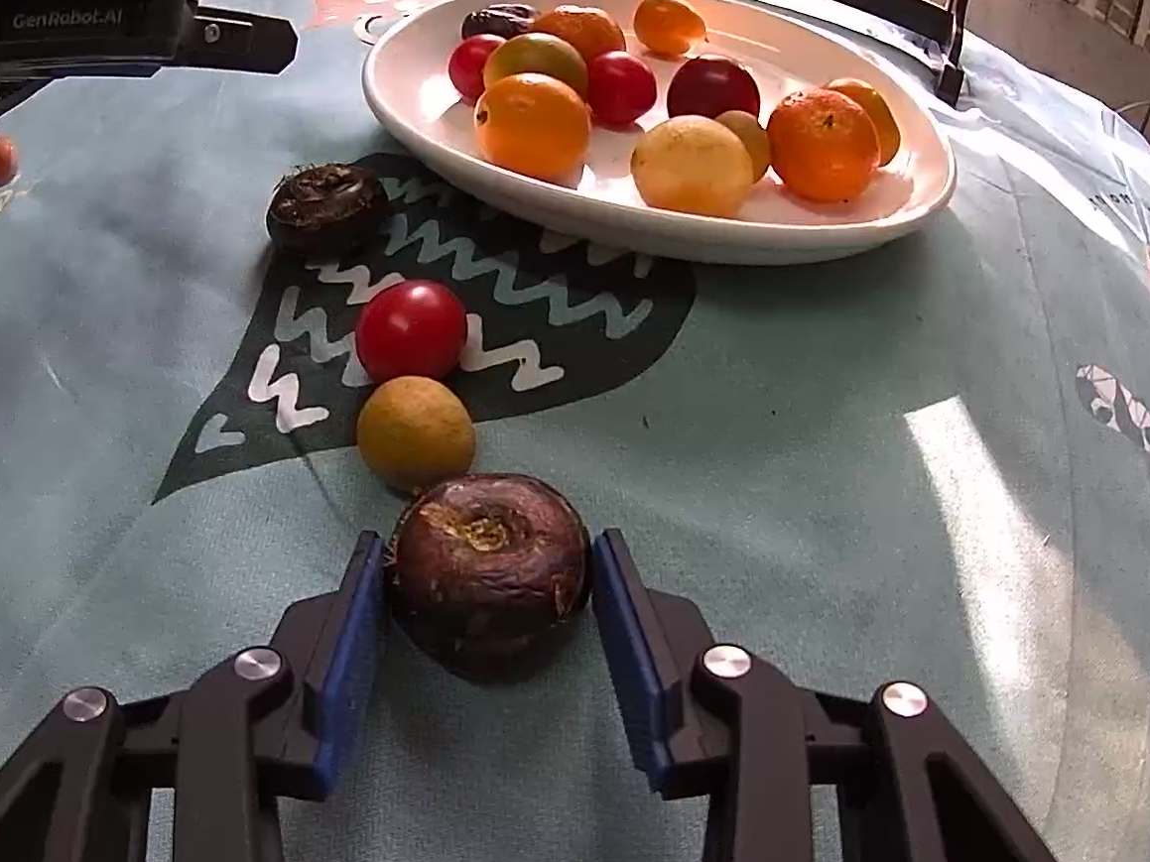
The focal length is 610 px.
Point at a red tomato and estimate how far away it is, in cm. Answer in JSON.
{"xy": [412, 330], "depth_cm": 14.9}
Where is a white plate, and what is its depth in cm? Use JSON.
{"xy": [412, 97], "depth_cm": 23.6}
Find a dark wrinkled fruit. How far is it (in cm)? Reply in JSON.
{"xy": [483, 554], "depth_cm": 11.2}
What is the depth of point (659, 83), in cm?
26.4
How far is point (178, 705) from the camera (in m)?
0.067
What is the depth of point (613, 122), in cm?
22.9
